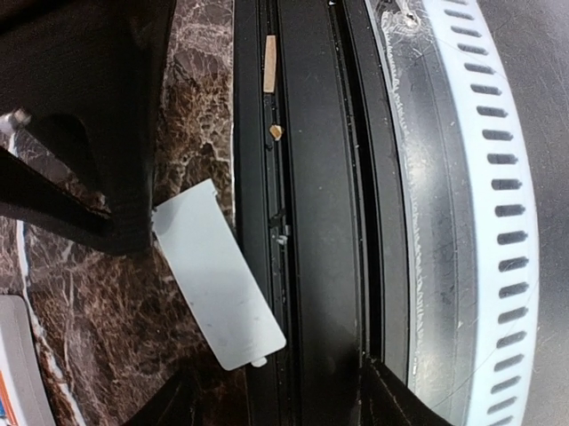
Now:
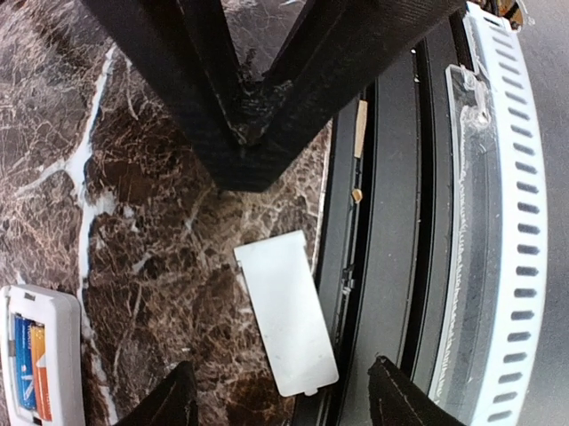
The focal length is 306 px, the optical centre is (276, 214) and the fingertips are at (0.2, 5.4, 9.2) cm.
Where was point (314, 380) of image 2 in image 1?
[258, 347]
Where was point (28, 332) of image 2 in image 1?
out of view
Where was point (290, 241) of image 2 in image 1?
[199, 193]
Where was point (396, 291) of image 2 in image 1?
[338, 230]
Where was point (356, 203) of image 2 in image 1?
[277, 140]
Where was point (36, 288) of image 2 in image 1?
out of view
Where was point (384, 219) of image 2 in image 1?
[306, 149]
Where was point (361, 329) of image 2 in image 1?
[302, 281]
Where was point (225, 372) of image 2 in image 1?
[164, 350]
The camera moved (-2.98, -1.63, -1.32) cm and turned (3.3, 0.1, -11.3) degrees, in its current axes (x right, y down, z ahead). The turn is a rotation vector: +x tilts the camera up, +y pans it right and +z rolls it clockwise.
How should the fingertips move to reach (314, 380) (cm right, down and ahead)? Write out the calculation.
Same point in image 1: (258, 347)
Lens distortion: too large to triangulate
Depth by eye ~ 10.4 cm
Right of the camera ~ 1.4 cm
Down from the camera ~ 6.3 cm
From the fingertips = (right, down, depth) - fingertips = (1.4, 6.3, 10.4) - (0.2, 5.4, 9.2) = (1.2, 0.9, 1.2) cm
Would the fingertips close on that exact spot? maybe
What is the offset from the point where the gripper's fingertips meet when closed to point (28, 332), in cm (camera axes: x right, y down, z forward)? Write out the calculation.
Same point in image 1: out of view, so can't triangulate
Depth by eye ~ 8.9 cm
Right of the camera ~ -10.1 cm
Down from the camera ~ 4.8 cm
From the fingertips = (right, down, depth) - fingertips = (-10.1, 4.8, 8.9) - (0.2, 5.4, 9.2) = (-10.3, -0.6, -0.3) cm
Would the fingertips close on that exact spot? no
